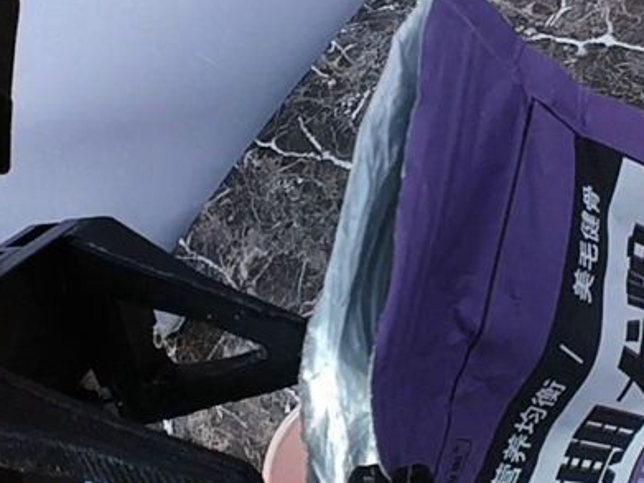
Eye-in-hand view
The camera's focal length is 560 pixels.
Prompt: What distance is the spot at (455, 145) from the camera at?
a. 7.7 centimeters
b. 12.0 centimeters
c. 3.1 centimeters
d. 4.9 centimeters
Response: b. 12.0 centimeters

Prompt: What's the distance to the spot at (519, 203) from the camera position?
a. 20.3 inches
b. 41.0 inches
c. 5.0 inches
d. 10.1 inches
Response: c. 5.0 inches

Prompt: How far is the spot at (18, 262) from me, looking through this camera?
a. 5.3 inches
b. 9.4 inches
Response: a. 5.3 inches

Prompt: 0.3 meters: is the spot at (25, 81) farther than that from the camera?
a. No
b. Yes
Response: b. Yes

